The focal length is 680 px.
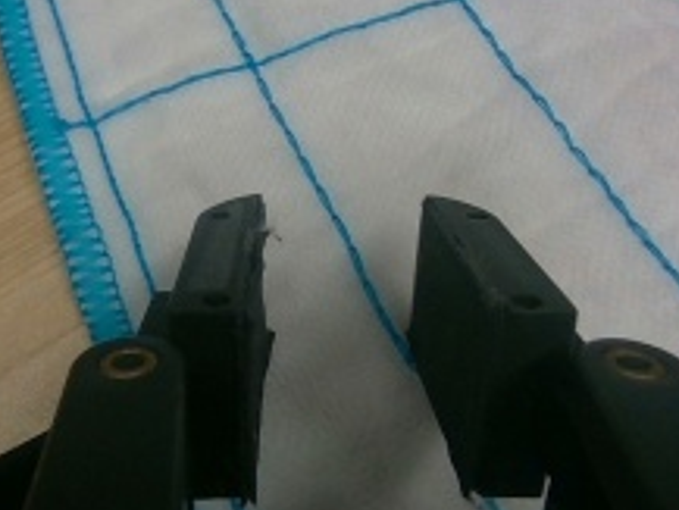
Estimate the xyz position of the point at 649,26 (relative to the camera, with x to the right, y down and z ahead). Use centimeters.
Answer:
(6.6, -4.9, 15.0)

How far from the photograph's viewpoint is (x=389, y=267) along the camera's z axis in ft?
0.39

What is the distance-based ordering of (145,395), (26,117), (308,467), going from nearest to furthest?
(145,395), (308,467), (26,117)

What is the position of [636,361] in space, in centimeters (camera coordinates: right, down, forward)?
(3.0, 1.1, 7.3)

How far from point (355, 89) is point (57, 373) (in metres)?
0.08

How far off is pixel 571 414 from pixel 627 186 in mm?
75

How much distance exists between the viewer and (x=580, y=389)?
0.07 m

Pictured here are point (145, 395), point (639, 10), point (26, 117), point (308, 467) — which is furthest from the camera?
point (639, 10)

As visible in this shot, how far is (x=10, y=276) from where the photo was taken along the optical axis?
113 millimetres

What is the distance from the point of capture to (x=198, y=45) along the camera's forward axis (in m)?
0.14

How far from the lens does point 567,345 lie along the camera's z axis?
0.07 metres

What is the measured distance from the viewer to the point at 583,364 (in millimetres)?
71

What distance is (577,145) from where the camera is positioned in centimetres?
13.4

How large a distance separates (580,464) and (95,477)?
4.3 centimetres

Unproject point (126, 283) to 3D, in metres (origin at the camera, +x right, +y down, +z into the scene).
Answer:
(-0.037, 0.005, 0.114)

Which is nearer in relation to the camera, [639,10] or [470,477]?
[470,477]

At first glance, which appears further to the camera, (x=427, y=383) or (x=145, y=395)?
(x=427, y=383)

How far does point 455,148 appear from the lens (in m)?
0.13

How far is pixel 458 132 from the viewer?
13.4 cm

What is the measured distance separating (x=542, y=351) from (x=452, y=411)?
0.02 meters

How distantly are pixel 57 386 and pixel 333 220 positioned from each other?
5.4cm

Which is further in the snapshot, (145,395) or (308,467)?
(308,467)
